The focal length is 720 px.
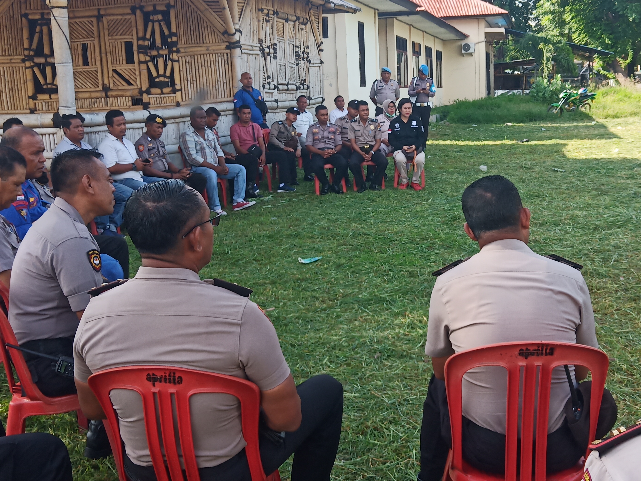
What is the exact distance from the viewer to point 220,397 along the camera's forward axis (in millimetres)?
2090

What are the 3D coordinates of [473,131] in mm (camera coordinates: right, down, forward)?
(4131, -2939, 19140)

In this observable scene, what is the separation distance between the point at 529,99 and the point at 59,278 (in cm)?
2457

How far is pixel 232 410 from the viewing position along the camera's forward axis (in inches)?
84.1

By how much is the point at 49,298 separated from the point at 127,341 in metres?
1.15

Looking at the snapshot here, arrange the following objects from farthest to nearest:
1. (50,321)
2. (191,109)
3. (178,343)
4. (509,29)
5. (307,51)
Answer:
(509,29)
(307,51)
(191,109)
(50,321)
(178,343)

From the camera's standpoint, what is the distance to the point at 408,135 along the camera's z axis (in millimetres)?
10714

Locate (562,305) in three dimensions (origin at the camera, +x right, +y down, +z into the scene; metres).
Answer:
(0.76, 0.21, 2.22)

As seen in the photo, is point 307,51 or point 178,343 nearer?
point 178,343

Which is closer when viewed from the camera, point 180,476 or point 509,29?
point 180,476

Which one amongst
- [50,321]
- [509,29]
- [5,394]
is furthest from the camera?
[509,29]

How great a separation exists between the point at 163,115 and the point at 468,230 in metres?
7.90

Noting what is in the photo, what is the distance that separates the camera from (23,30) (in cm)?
1142

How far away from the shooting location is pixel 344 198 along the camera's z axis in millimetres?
9890

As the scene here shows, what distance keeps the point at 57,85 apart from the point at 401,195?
4858mm

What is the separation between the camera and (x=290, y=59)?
46.4 feet

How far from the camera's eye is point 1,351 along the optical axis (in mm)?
3332

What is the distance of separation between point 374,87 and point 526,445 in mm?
14835

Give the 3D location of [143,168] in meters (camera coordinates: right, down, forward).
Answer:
(-2.02, -0.83, 8.55)

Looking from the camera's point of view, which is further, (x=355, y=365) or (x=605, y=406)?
(x=355, y=365)

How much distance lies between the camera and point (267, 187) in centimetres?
1128

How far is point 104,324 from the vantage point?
2.17m

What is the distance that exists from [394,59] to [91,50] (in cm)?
1258
